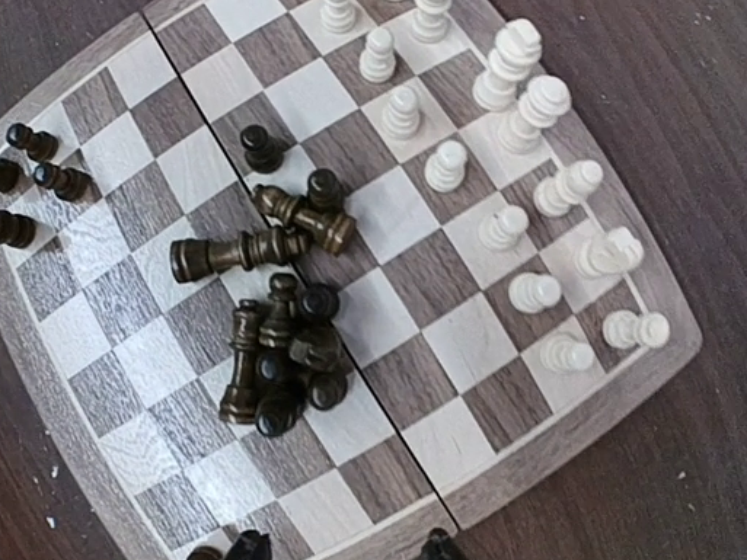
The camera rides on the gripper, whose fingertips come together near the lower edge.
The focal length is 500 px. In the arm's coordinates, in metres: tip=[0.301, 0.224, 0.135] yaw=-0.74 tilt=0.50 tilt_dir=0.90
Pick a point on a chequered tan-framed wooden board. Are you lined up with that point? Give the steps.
Chequered tan-framed wooden board: pixel (455, 421)
Going straight down, the gripper lands at: (351, 443)
Gap right in the image: about 0.041 m
Gap up in the image: about 0.008 m
Image right, in the arm's axes = (cos(yaw), sin(yaw)) = (cos(-0.74), sin(-0.74)) = (0.738, -0.674)
Image up, in the arm's axes = (-sin(yaw), cos(yaw)) = (0.674, 0.738)
Move = gap right * image right + gap up * image up = 0.041 * (0.738, -0.674) + 0.008 * (0.674, 0.738) = (0.036, -0.022) m
New position = tip + move = (0.301, 0.224) + (0.036, -0.022) = (0.337, 0.202) m
Length of the move = sqrt(0.036^2 + (-0.022)^2) = 0.042 m
Lined up (within 0.02 m)? 0.042 >= 0.02, so no
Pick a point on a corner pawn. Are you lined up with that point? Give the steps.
Corner pawn: pixel (446, 170)
Going straight down, the gripper lands at: (351, 443)
Gap right in the image: about 0.036 m
Gap up in the image: about 0.103 m
Image right, in the arm's axes = (cos(yaw), sin(yaw)) = (cos(-0.74), sin(-0.74)) = (0.738, -0.674)
Image up, in the arm's axes = (-sin(yaw), cos(yaw)) = (0.674, 0.738)
Move = gap right * image right + gap up * image up = 0.036 * (0.738, -0.674) + 0.103 * (0.674, 0.738) = (0.096, 0.052) m
New position = tip + move = (0.301, 0.224) + (0.096, 0.052) = (0.397, 0.276) m
Length of the move = sqrt(0.096^2 + 0.052^2) = 0.109 m
Lined up (within 0.02 m)? 0.109 >= 0.02, so no
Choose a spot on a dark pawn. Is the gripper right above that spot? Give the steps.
Dark pawn: pixel (2, 173)
Going straight down, the gripper lands at: (351, 443)
Gap right in the image: about -0.167 m
Gap up in the image: about 0.121 m
Image right, in the arm's axes = (cos(yaw), sin(yaw)) = (cos(-0.74), sin(-0.74)) = (0.738, -0.674)
Image up, in the arm's axes = (-sin(yaw), cos(yaw)) = (0.674, 0.738)
Move = gap right * image right + gap up * image up = -0.167 * (0.738, -0.674) + 0.121 * (0.674, 0.738) = (-0.042, 0.202) m
New position = tip + move = (0.301, 0.224) + (-0.042, 0.202) = (0.259, 0.426) m
Length of the move = sqrt((-0.042)^2 + 0.202^2) = 0.206 m
Lined up (within 0.02 m)? 0.206 >= 0.02, so no
